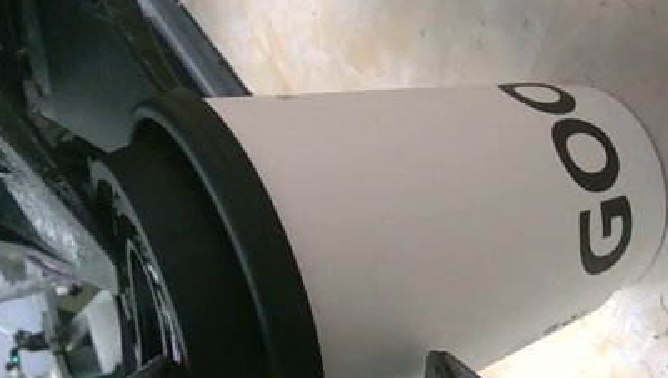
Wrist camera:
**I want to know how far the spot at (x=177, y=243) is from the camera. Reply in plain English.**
Its depth is about 12.4 cm.

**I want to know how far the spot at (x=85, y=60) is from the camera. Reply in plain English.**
Close to 20.0 cm.

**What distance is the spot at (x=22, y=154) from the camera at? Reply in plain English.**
It's roughly 16.1 cm from the lens.

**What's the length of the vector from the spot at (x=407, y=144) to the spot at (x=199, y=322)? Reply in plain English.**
Estimated: 5.6 cm.

